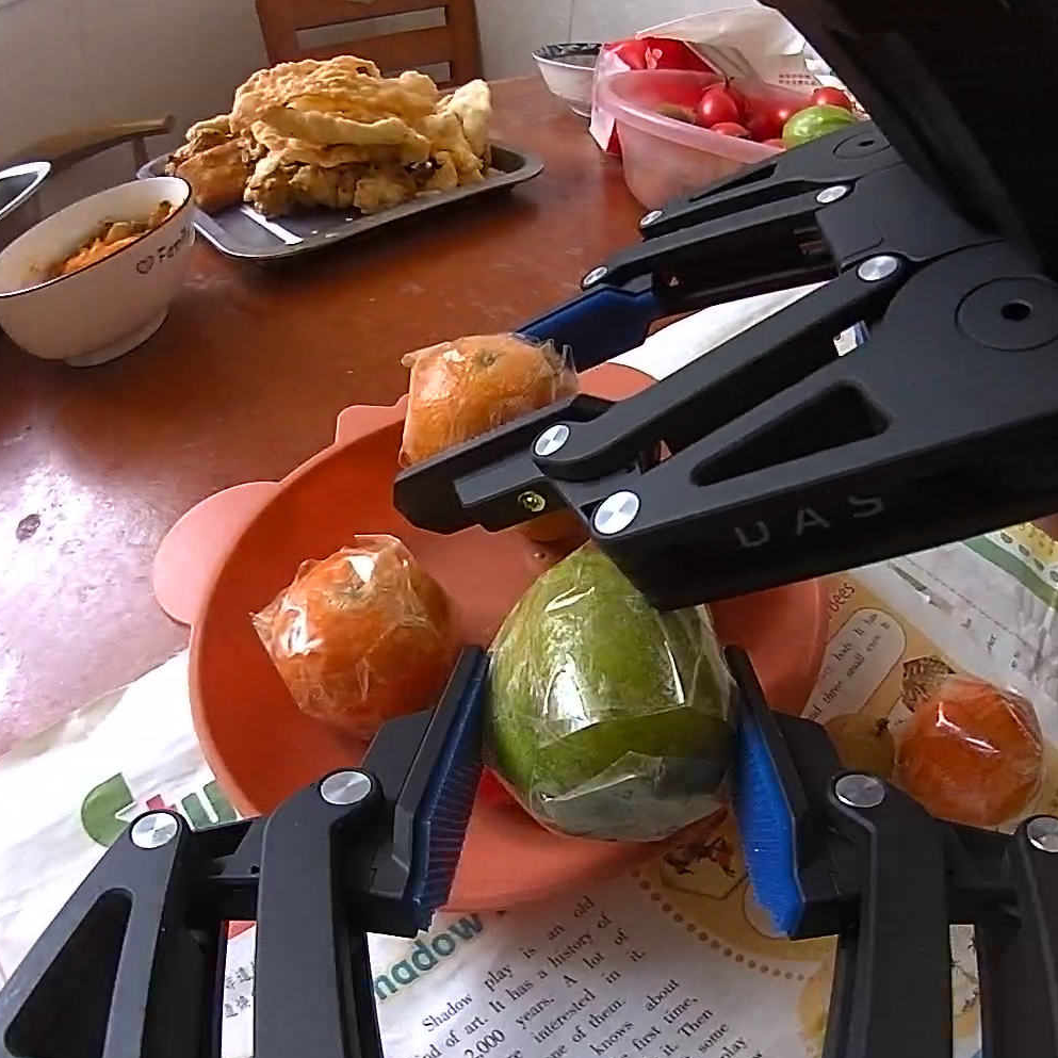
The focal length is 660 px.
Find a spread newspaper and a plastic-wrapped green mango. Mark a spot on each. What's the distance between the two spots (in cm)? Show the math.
Spread newspaper: at (580, 1053), depth ≈ 10.0 cm
Plastic-wrapped green mango: at (611, 713), depth ≈ 8.8 cm
Offset across the image ≈ 8.3 cm
Depth offset = 10.0 − 8.8 = 1.2 cm
Straight-line distance = √(offset across the image² + depth offset²) = √(8.3² + 1.2²) = 8.4 cm
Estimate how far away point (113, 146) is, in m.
0.690
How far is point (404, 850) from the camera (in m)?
0.069
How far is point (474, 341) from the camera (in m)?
0.143
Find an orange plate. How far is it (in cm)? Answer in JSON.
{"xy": [247, 681], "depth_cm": 13.0}
